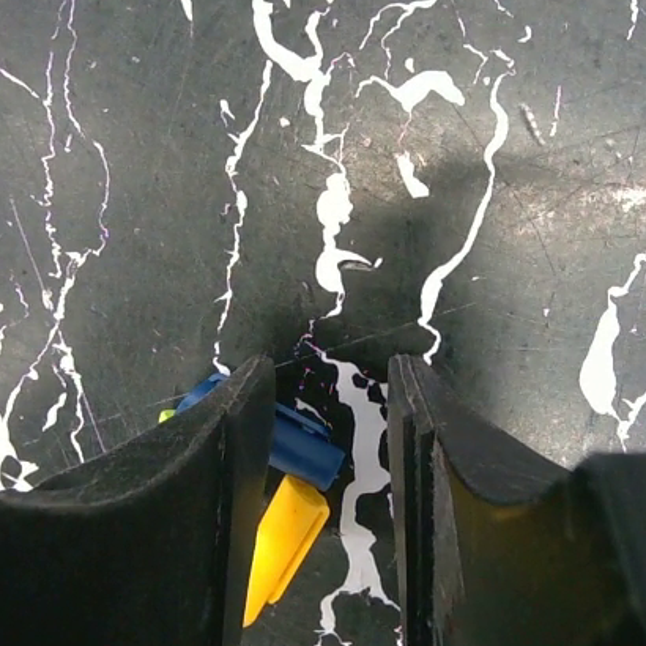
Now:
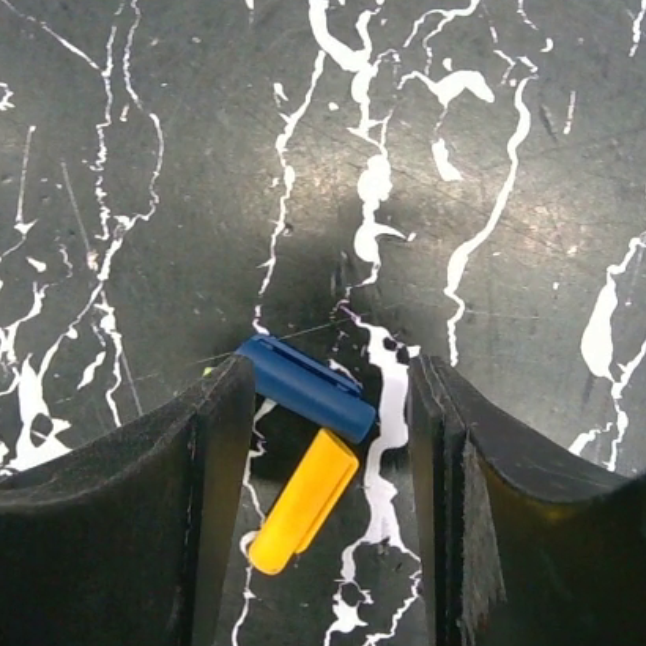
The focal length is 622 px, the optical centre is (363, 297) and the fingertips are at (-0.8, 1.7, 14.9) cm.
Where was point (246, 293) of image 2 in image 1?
[204, 329]
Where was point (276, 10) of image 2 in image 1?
[217, 19]
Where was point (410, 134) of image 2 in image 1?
[371, 148]
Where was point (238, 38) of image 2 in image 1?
[179, 54]
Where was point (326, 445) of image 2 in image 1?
[292, 493]
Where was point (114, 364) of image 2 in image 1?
[76, 406]
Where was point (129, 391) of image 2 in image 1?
[93, 433]
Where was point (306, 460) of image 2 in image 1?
[272, 509]
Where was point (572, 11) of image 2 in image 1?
out of view
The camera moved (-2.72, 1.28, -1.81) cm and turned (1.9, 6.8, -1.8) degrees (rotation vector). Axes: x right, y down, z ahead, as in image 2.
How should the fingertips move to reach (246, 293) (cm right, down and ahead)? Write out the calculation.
In image 1: (204, 329)
Lens distortion: small
With the camera's turn undone = (204, 329) rotated by (-1.9, -6.8, 1.8) degrees = (121, 345)
Parallax in x = 121 − 246 = -125 px
Pixels from centre = 121 − 363 = -242 px
Depth = (focal length × move right − pixels from centre × move ahead) / parallax = (622 × (-2.72) − (-242) × (-1.81)) / (-125) = (-1691.84 − 438.02) / (-125) = -2129.86 / (-125) = 17.0 cm
Right of the camera = (x − centre x) × depth / focal length = (246 − 363) × 17.0 / 622 = -3.2 cm
Down from the camera = (y − centre y) × depth / focal length = (293 − 297) × 17.0 / 622 = -0.1 cm
Offset = (right, down, depth) − fingertips = (-3.2, -0.1, 17.0) − (-0.8, 1.7, 14.9) = (-2.4, -1.8, 2.1) cm
Between the fingers? no
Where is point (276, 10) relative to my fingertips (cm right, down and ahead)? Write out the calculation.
In image 1: (217, 19)
Lens distortion: small
With the camera's turn undone = (217, 19) rotated by (-1.9, -6.8, 1.8) degrees = (148, 29)
Parallax in x = 148 − 276 = -128 px
Pixels from centre = 148 − 363 = -215 px
Depth = (focal length × move right − pixels from centre × move ahead) / parallax = (622 × (-2.72) − (-215) × (-1.81)) / (-128) = (-1691.84 − 389.15) / (-128) = -2080.99 / (-128) = 16.3 cm
Right of the camera = (x − centre x) × depth / focal length = (276 − 363) × 16.3 / 622 = -2.3 cm
Down from the camera = (y − centre y) × depth / focal length = (10 − 297) × 16.3 / 622 = -7.5 cm
Offset = (right, down, depth) − fingertips = (-2.3, -7.5, 16.3) − (-0.8, 1.7, 14.9) = (-1.5, -9.2, 1.4) cm
Between the fingers? no
